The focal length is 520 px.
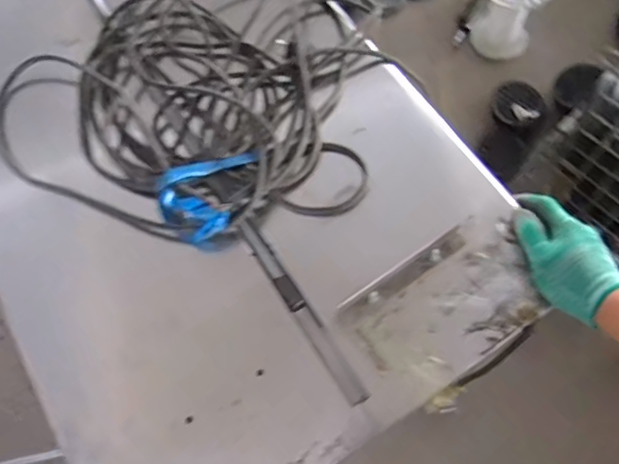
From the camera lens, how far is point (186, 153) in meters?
0.63

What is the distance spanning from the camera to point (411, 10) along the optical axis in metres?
1.49

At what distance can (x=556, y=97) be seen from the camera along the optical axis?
4.444 ft

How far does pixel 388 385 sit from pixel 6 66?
0.62 metres

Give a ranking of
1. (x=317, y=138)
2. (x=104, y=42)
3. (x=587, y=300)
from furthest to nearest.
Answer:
(x=104, y=42) → (x=317, y=138) → (x=587, y=300)

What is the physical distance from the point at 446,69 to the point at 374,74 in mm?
956

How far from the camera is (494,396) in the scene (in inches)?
46.50

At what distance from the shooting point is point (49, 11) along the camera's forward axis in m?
0.73

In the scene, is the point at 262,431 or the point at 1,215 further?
the point at 1,215

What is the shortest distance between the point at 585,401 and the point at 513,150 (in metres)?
0.64

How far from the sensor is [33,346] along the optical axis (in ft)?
1.78

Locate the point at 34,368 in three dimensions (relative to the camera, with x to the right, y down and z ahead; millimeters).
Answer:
(-272, 136, 537)

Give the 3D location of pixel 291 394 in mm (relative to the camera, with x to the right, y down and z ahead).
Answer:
(-17, 160, 516)

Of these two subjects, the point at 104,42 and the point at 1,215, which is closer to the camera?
the point at 1,215

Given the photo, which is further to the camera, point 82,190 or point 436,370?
point 82,190

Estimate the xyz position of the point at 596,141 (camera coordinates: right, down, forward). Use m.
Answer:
(0.517, -0.163, 0.910)

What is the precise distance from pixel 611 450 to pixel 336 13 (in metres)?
1.06

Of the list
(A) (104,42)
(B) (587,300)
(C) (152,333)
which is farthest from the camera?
(A) (104,42)

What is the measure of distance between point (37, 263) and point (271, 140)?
11.22 inches

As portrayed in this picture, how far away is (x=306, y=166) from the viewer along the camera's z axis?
0.60m

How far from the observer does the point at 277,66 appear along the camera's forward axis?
647 mm

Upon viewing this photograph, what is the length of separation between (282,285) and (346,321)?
8.0 centimetres

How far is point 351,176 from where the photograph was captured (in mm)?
600
